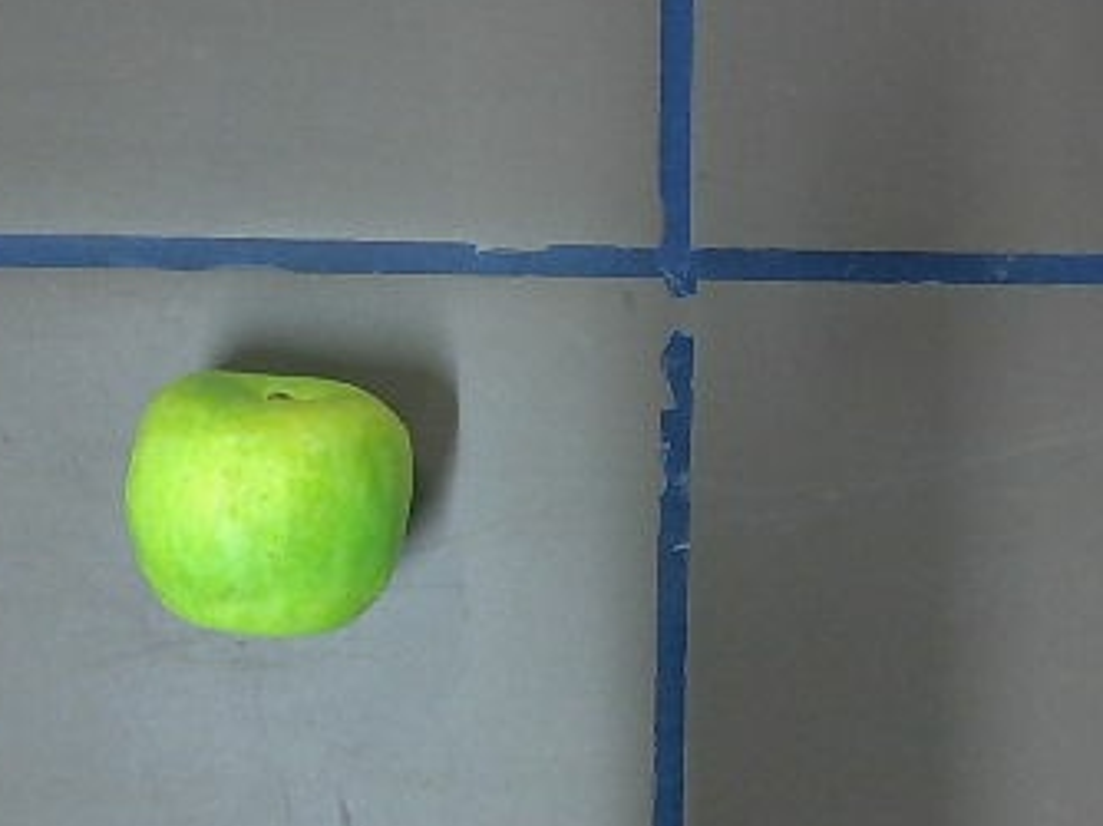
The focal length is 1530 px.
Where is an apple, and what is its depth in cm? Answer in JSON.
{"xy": [269, 484], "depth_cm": 41.1}
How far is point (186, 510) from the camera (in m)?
0.411
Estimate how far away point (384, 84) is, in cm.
46.9
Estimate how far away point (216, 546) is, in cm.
41.1
